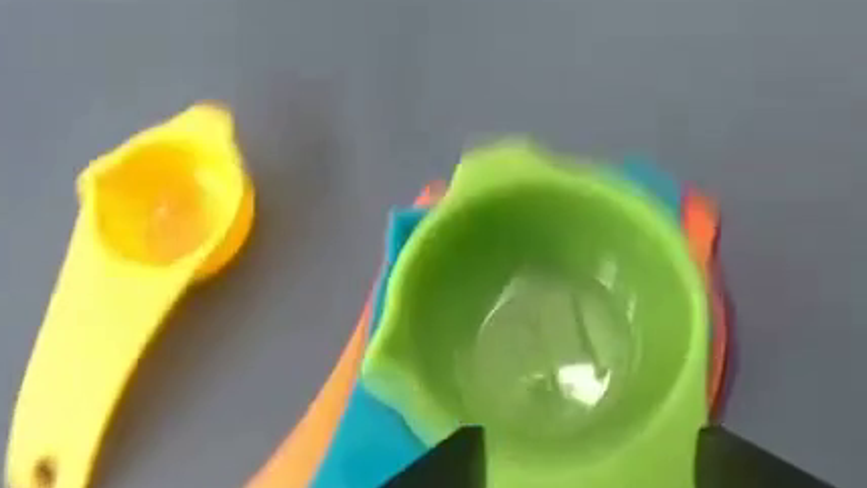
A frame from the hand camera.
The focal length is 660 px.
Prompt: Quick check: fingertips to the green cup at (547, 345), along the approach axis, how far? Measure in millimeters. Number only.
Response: 46

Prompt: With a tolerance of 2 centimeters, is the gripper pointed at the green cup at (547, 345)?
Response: Yes

